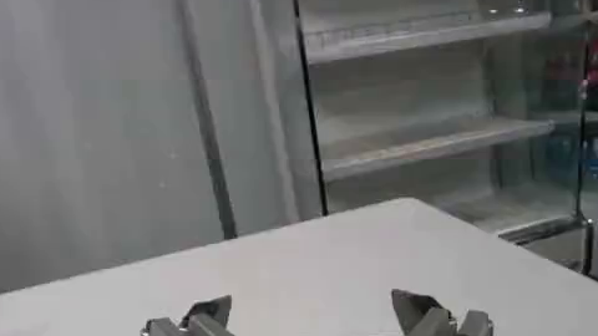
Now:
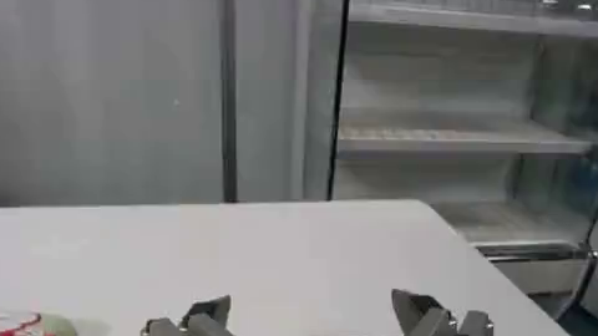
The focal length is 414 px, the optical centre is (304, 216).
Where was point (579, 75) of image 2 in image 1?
[527, 65]
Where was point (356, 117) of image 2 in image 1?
[336, 148]
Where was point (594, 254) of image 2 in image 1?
[589, 221]
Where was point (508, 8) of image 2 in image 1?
[447, 23]
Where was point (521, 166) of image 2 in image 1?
[499, 158]
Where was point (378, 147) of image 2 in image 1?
[361, 169]
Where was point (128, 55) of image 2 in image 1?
[115, 141]
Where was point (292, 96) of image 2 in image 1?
[272, 144]
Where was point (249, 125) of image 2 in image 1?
[238, 179]
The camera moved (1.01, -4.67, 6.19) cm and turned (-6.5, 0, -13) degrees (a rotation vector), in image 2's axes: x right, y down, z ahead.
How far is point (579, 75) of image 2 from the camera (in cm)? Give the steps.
In image 1: (527, 65)
Lens distortion: small
Without the rotation = (527, 65) rotated by (6.5, 0, 13) degrees = (571, 67)
Parallax in x = 571 - 579 = -8 px, too small to triangulate
Depth by eye ≈ 146.2 cm
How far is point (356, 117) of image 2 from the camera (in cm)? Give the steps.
In image 1: (336, 148)
Lens distortion: small
Without the rotation = (336, 148) rotated by (6.5, 0, 13) degrees = (357, 108)
Parallax in y = 108 - 117 = -9 px, too small to triangulate
Depth by eye ≈ 148.4 cm
